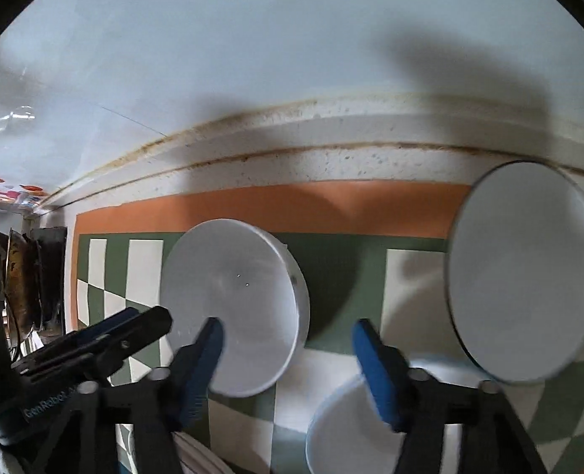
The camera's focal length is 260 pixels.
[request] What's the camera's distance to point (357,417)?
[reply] roughly 156 millimetres
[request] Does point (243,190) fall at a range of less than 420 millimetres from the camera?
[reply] yes
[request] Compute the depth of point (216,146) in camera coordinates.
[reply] roughly 196 millimetres
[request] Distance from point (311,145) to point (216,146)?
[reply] roughly 76 millimetres
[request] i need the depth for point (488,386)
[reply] roughly 58 millimetres
